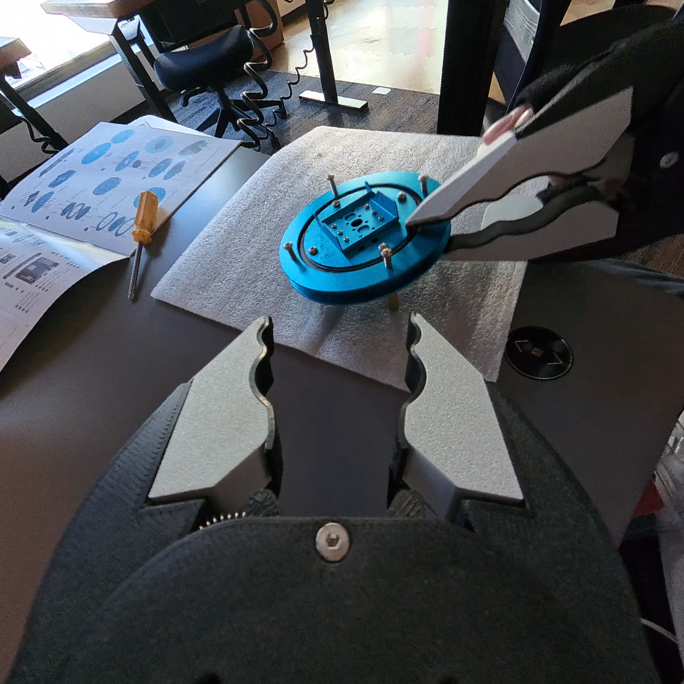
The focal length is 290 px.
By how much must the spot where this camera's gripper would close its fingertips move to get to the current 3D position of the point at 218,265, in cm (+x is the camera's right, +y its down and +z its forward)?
(-11.1, -5.4, 10.5)

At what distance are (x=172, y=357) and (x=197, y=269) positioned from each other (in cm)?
8.8

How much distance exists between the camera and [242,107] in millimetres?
1779

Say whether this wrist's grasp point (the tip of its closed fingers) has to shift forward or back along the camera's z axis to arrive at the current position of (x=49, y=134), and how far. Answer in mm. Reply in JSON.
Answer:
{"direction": "forward", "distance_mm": 948}

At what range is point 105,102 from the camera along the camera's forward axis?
7.621 ft

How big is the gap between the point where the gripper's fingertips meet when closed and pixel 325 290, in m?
0.028

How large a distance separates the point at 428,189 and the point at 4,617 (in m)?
0.348

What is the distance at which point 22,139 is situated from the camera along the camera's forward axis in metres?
2.063

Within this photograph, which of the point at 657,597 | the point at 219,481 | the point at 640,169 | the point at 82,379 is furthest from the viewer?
the point at 82,379

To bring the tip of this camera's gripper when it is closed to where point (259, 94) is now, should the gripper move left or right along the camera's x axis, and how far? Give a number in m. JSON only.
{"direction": "left", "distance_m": 0.144}

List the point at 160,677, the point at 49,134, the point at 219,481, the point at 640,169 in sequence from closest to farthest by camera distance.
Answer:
the point at 160,677, the point at 219,481, the point at 640,169, the point at 49,134

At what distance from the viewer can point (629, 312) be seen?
16.8 centimetres

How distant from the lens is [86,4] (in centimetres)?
89.6

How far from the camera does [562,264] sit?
192 millimetres

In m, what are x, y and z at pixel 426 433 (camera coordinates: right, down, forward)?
(0.022, 0.024, 0.074)

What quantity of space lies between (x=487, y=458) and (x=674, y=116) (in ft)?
0.534

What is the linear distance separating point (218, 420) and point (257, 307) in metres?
0.159

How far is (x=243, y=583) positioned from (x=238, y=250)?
0.262 m

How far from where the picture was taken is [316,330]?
20.4 cm

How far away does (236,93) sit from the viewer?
231.8cm

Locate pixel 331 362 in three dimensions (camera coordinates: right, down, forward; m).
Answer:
(-0.007, 0.013, 0.190)

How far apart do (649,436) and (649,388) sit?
26 mm

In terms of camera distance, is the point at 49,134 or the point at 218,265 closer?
the point at 218,265

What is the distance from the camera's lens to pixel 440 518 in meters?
0.068

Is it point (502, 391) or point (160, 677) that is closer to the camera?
point (160, 677)

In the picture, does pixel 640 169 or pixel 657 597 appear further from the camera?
pixel 657 597

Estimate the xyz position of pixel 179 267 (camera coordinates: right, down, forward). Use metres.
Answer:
(-0.151, -0.069, 0.268)
